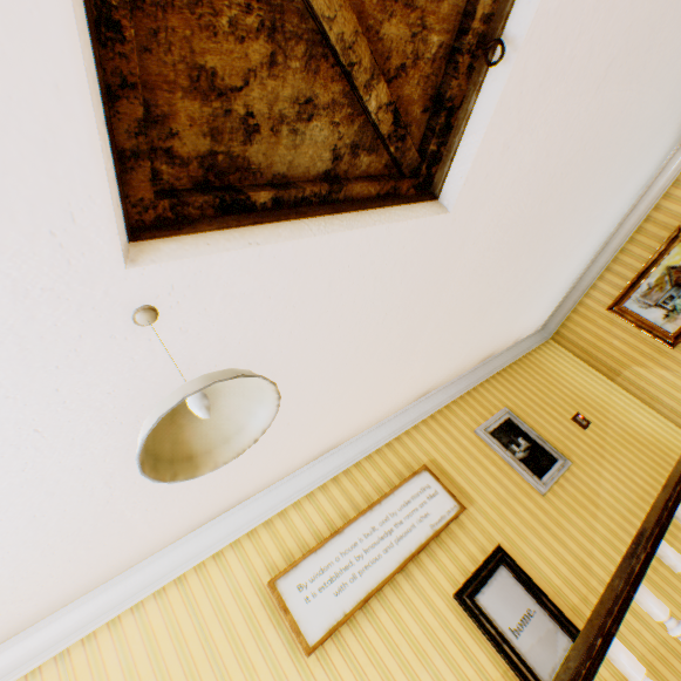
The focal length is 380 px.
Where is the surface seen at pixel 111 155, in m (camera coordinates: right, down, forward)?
(-0.72, -0.58, 1.19)

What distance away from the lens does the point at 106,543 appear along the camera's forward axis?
2.43 m

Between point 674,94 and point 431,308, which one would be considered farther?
point 674,94

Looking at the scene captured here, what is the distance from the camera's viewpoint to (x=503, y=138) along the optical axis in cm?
239

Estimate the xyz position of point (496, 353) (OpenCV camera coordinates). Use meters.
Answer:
(2.45, 0.21, 5.96)

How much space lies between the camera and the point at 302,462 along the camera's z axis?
373 centimetres

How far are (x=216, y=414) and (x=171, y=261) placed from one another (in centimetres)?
63

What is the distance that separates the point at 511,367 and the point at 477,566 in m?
3.27

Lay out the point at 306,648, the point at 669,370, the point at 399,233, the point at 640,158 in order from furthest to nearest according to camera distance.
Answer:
1. the point at 669,370
2. the point at 640,158
3. the point at 306,648
4. the point at 399,233

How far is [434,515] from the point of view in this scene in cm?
371

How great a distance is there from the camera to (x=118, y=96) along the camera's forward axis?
3.93 feet

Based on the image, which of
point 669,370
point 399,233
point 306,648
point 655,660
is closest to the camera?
point 399,233

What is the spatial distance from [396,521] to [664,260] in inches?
200

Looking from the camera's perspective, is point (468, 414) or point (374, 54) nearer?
point (374, 54)

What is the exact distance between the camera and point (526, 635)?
3.16m

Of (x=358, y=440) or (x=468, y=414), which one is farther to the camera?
(x=468, y=414)

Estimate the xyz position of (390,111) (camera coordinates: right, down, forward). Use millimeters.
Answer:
(255, -1163, 1952)

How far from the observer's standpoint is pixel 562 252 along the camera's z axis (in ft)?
15.5

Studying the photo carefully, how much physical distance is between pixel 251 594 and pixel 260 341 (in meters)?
2.22

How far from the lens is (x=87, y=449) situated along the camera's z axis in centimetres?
181

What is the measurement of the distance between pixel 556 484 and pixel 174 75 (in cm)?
512

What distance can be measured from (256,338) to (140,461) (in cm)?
108

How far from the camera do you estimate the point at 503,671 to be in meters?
2.95
